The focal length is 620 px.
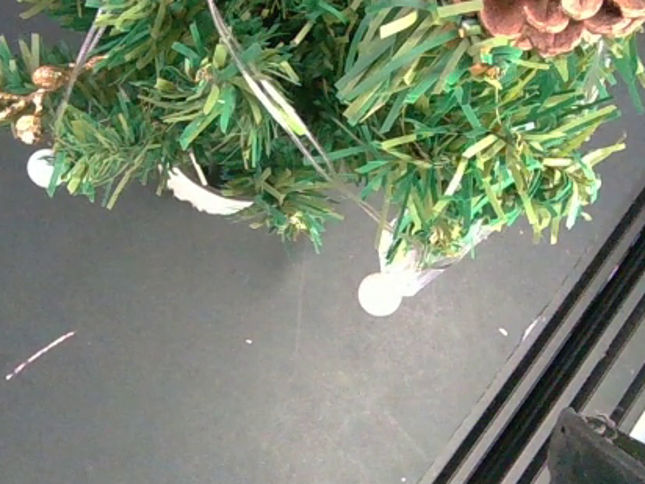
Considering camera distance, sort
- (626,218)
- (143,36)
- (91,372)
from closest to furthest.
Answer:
1. (143,36)
2. (91,372)
3. (626,218)

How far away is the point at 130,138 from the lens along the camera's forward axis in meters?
0.19

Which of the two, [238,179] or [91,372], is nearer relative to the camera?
[238,179]

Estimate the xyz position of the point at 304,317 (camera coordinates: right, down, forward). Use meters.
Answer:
(-0.011, 0.045, 0.369)

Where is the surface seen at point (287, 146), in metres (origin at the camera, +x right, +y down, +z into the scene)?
(-0.010, -0.027, 0.176)

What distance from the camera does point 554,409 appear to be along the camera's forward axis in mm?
422

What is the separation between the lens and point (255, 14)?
0.17 meters

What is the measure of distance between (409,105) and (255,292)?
22.8 cm

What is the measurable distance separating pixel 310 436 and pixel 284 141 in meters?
0.23

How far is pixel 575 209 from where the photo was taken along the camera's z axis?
0.581 feet

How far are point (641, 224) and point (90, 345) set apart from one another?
0.39 metres

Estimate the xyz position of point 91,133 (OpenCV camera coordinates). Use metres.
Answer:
(-0.069, -0.032, 0.179)

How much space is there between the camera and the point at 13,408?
0.31 metres

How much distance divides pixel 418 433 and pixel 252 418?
0.347 ft

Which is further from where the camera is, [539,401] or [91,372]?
[539,401]

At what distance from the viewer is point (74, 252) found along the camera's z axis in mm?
328

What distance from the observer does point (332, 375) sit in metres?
0.37

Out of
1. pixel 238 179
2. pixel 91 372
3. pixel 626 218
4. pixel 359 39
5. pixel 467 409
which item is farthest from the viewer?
pixel 626 218

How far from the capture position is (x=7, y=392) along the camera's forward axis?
0.31m

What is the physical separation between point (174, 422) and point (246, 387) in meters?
0.04

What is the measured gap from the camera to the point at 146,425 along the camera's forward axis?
1.086ft

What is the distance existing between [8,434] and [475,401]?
10.89 inches

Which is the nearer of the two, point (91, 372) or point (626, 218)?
point (91, 372)
